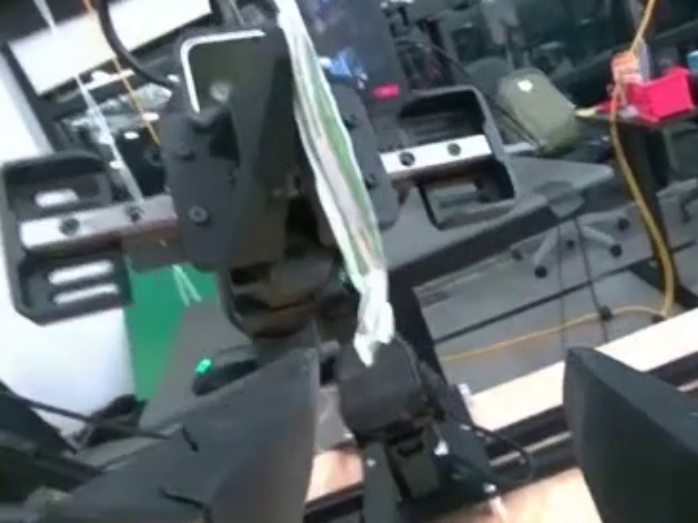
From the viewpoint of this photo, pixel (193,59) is 25.9 cm away.
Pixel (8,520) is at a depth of 3.7 cm.
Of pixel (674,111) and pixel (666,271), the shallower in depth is pixel (674,111).
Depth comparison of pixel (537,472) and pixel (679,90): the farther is pixel (679,90).
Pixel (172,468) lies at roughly 6.6 cm from the camera.
